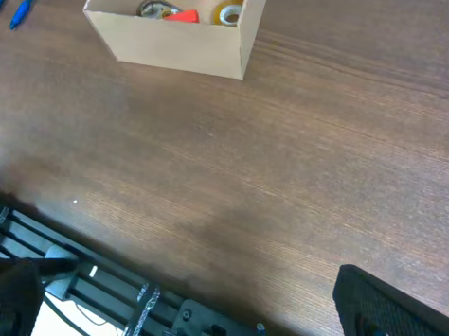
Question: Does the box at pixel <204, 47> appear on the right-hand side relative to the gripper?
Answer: yes

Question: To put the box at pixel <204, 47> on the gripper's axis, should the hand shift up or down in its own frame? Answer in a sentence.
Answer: To aim directly at the box at pixel <204, 47>, the end effector must shift, in its own frame, up.

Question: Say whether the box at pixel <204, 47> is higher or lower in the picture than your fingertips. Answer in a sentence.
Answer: In the picture, the box at pixel <204, 47> appears higher than the fingertips.

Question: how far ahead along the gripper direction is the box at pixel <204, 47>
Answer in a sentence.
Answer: The remaining forward travel before the fingers are even with the box at pixel <204, 47> is 31.0cm.

